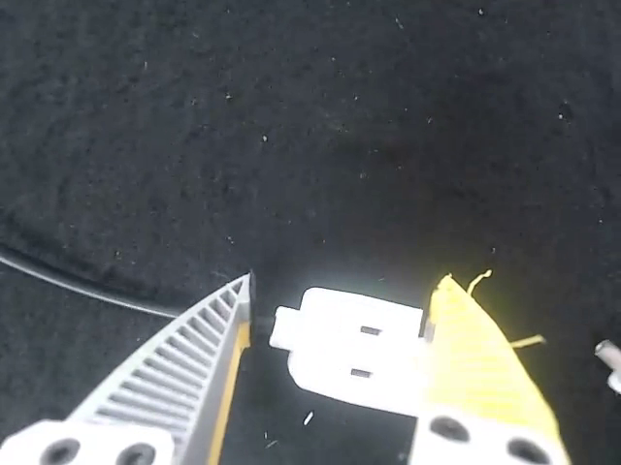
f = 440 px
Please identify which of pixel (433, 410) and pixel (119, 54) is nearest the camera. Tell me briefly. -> Looks like pixel (433, 410).
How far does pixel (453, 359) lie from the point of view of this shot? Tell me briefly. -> 95 mm or so.
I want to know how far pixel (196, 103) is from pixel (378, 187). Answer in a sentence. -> It's about 65 mm.
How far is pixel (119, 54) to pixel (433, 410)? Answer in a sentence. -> They're about 131 mm apart.
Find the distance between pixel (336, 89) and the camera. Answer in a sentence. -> It's about 148 mm away.
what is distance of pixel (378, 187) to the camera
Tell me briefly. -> Depth: 147 mm.
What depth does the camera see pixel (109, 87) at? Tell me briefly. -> Roughly 136 mm.
